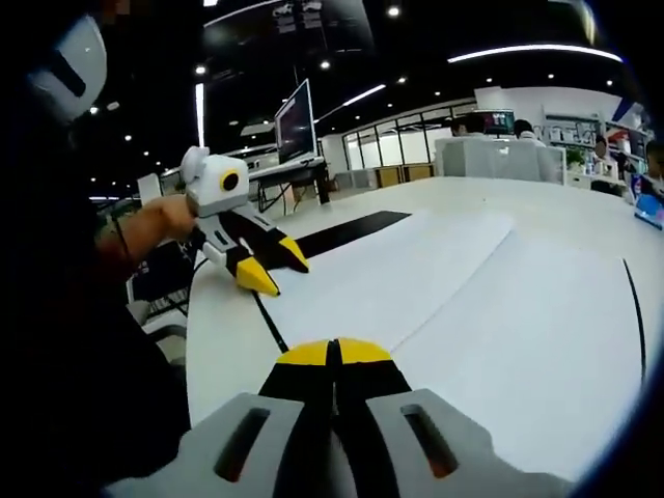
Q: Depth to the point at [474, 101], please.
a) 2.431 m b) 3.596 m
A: b
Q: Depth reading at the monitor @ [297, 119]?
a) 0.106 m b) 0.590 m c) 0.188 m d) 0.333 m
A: b
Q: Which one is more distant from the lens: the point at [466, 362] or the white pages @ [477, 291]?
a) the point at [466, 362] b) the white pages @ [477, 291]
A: b
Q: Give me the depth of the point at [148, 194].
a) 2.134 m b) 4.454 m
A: b
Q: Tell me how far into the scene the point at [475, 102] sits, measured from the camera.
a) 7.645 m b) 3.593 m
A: b
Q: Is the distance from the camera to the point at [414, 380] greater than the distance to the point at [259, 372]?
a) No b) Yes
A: a
